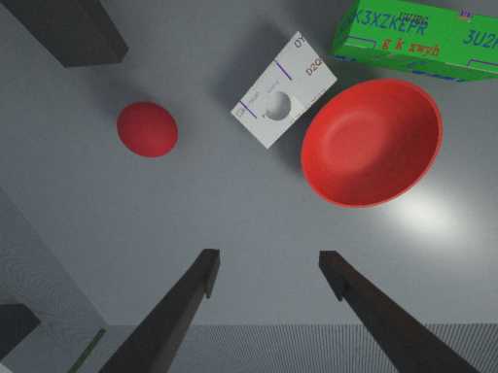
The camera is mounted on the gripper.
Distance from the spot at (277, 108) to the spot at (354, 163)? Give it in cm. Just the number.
11

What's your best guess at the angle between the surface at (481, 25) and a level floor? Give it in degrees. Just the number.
0

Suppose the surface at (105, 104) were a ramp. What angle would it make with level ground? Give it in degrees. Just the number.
0

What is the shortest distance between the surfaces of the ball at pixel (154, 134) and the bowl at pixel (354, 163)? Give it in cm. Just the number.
13

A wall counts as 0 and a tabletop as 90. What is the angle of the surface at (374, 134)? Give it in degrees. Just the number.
90

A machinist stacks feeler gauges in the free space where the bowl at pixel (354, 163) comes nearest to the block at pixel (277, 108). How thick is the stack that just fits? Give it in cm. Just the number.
1

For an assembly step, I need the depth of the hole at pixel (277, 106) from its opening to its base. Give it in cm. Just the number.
1

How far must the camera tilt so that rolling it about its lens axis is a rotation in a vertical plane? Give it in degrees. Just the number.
65

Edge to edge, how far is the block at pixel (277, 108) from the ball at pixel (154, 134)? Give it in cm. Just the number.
6

